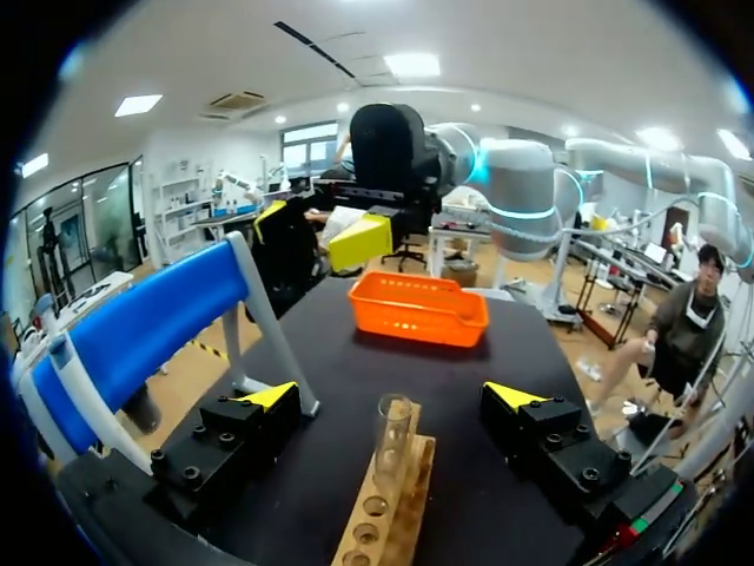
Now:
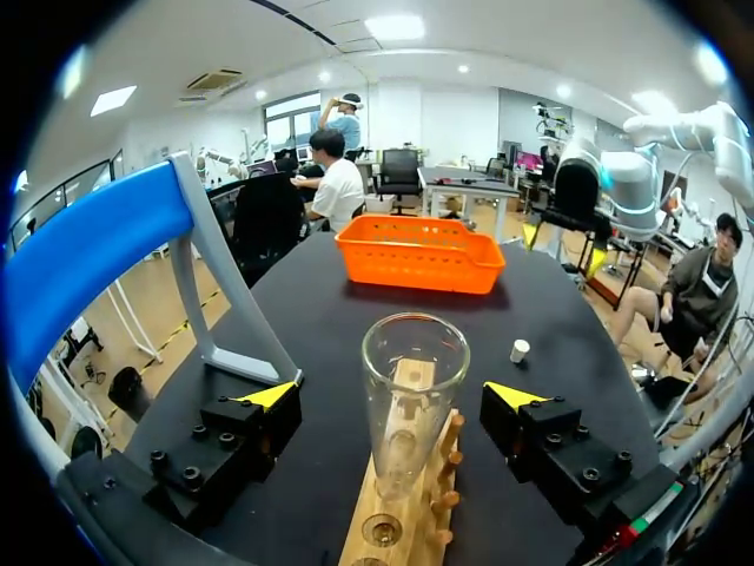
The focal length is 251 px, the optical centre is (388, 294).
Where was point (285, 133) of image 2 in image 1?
[301, 160]
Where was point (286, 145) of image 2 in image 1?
[301, 170]
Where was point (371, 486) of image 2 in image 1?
[369, 479]
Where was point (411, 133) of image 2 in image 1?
hidden
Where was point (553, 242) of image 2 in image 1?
[553, 283]
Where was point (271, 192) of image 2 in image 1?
[288, 230]
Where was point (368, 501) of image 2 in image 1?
[367, 488]
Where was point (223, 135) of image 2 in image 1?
[241, 155]
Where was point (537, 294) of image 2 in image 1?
[517, 346]
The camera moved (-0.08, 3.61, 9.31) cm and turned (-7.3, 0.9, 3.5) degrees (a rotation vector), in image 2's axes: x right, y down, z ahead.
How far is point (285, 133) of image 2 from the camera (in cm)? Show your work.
In image 1: (301, 160)
Lens distortion: too large to triangulate
Depth by eye ≈ 461.8 cm
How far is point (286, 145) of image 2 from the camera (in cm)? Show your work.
In image 1: (301, 170)
Lens distortion: too large to triangulate
Depth by eye ≈ 477.8 cm
